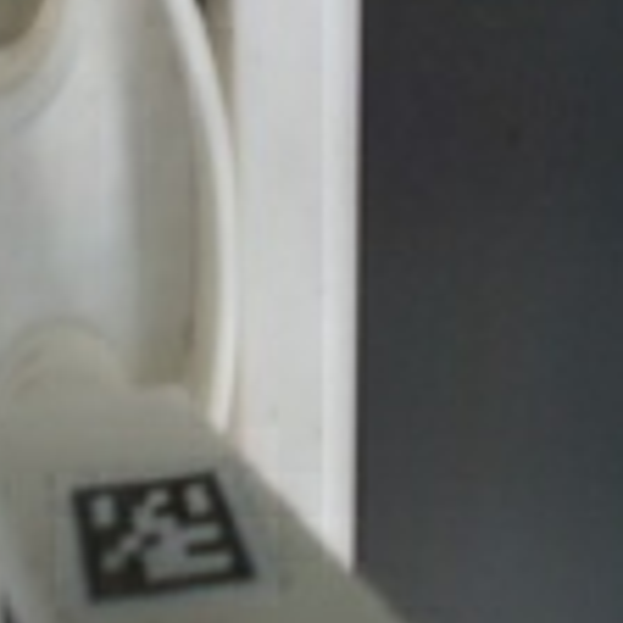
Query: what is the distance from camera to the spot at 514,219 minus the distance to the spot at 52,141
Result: ~1.6 inches
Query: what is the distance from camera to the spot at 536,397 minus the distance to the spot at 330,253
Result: ~2.1 inches
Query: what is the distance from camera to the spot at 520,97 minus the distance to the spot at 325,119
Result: ~1.7 inches
